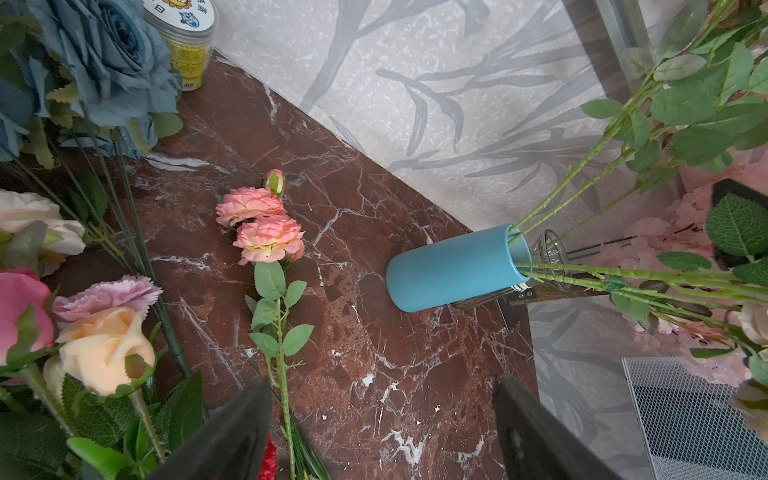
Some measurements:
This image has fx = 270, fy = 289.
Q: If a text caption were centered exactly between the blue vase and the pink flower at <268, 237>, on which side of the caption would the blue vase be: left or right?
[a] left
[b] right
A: [b] right
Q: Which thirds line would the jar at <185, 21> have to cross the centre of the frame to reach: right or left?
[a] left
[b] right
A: [b] right
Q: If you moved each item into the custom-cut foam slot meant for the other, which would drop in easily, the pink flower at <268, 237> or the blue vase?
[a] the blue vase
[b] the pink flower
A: [b] the pink flower
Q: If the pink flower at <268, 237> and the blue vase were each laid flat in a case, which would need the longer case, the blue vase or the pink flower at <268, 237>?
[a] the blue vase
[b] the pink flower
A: [a] the blue vase
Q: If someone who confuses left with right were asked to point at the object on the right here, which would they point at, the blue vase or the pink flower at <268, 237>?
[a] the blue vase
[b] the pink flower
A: [b] the pink flower
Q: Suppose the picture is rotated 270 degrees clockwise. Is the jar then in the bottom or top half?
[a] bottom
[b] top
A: [a] bottom
